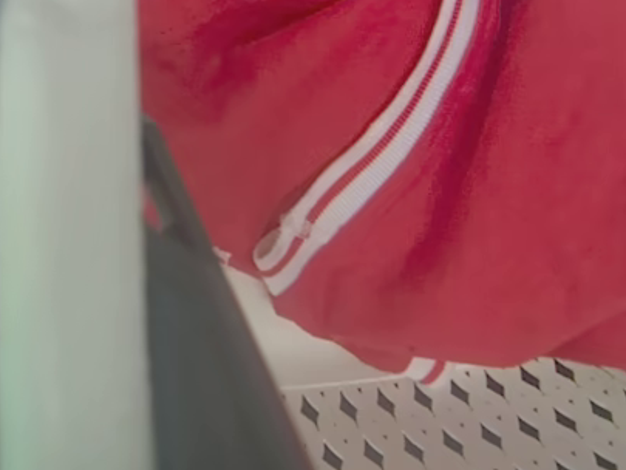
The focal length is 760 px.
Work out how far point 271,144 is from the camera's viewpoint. It's 0.226 m away.
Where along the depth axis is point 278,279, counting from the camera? Looks like 0.248 m.
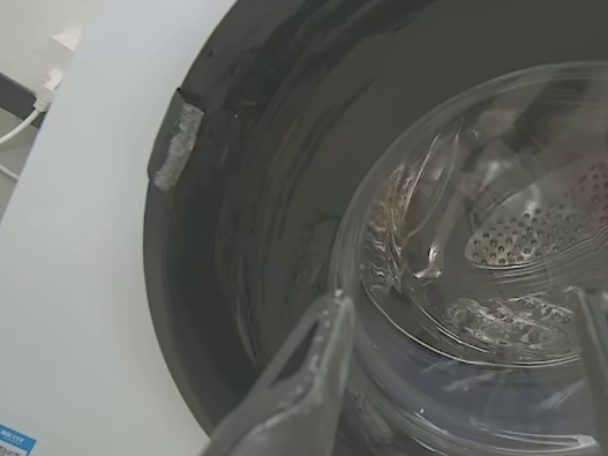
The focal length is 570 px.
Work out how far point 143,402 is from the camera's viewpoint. It's 0.461 m away.
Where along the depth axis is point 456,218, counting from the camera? Looks like 0.397 m.
